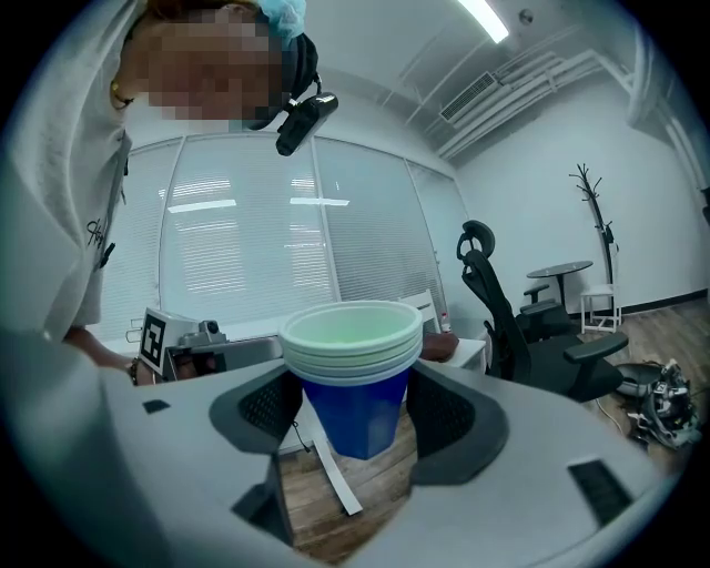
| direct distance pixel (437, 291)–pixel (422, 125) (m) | 2.94 |
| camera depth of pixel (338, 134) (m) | 1.42 |
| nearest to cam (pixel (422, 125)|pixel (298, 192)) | pixel (298, 192) |
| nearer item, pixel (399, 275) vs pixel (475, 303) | pixel (399, 275) |
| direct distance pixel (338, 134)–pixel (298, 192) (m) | 0.90 |
